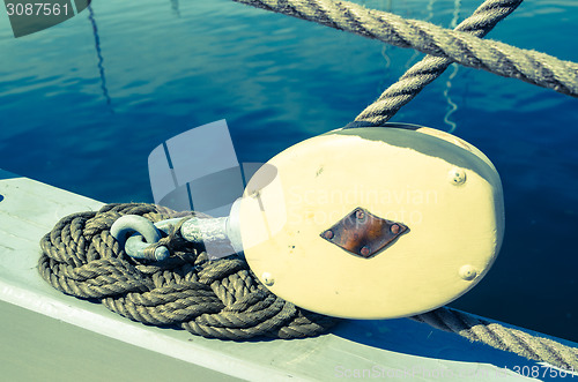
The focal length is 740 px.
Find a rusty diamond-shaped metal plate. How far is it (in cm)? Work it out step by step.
Location: (363, 233)
Edge pixels: (320, 234), (408, 230)
Apparent size = sqrt((408 - 320)^2 + (234 - 230)^2) = 88 px
Actual size: about 8.0 cm
Depth = focal length * actual size / apparent size = 740 * 8.0 / 88 = 67.3 cm
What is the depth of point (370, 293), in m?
0.688
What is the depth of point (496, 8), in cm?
63.0
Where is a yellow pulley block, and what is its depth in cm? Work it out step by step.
Location: (372, 221)
Edge pixels: (241, 232), (502, 209)
Apparent size = sqrt((502 - 241)^2 + (232 - 209)^2) = 262 px
Actual size: about 24.0 cm
Depth = focal length * actual size / apparent size = 740 * 24.0 / 262 = 67.8 cm
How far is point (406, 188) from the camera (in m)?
0.660
